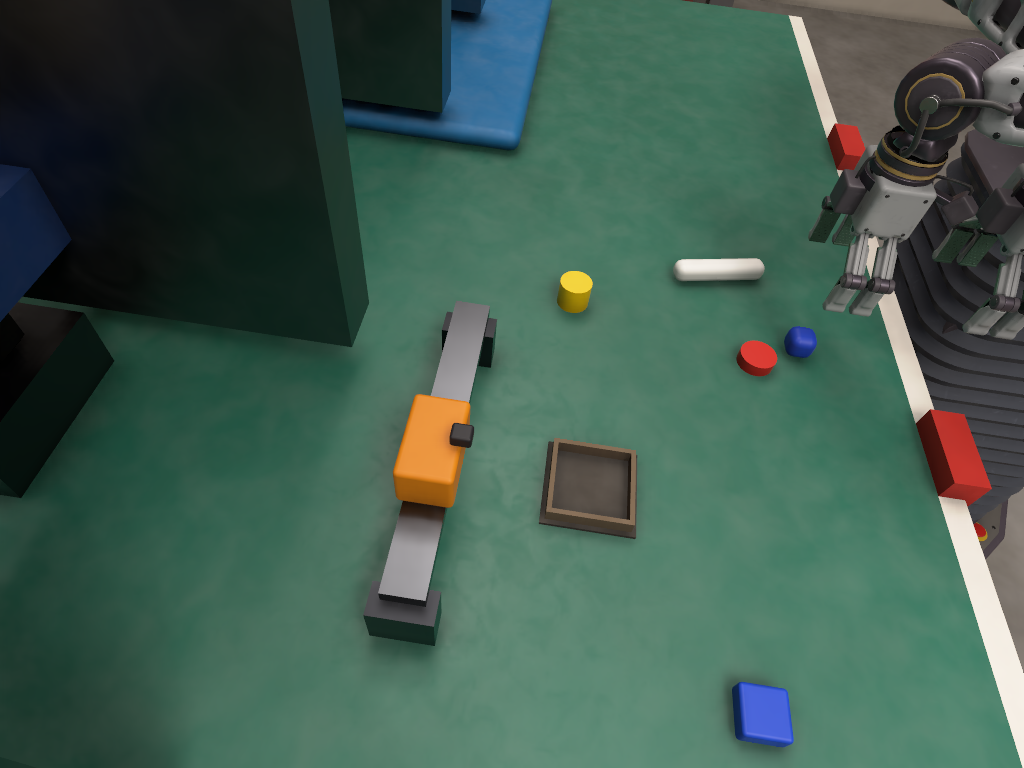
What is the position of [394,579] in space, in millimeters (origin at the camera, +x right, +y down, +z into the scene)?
(-99, 165, 547)

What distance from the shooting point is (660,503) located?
69.1 cm

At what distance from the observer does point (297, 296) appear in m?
0.660

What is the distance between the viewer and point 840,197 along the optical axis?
2.249 feet

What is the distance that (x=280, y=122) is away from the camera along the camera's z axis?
507mm

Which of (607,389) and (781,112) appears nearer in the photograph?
(607,389)

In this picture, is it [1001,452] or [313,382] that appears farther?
[1001,452]

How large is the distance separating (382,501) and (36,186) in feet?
1.410

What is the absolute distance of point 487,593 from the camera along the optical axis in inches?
24.28

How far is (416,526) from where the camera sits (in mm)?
578

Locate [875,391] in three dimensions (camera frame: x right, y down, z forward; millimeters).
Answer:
(456, 9, 813)

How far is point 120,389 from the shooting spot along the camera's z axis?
0.726 meters

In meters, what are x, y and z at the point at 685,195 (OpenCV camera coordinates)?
(0.278, -0.302, 1.038)

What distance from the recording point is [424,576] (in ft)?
1.806

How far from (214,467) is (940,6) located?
4.727 m

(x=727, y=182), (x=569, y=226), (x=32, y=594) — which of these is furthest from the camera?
(x=727, y=182)

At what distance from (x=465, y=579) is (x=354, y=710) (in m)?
0.146

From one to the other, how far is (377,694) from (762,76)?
52.06 inches

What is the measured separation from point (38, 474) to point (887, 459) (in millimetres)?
919

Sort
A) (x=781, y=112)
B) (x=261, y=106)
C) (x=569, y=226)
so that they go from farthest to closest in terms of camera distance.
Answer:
(x=781, y=112) → (x=569, y=226) → (x=261, y=106)

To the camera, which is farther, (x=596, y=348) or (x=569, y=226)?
(x=569, y=226)

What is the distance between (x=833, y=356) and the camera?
844mm

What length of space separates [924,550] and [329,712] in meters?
0.612
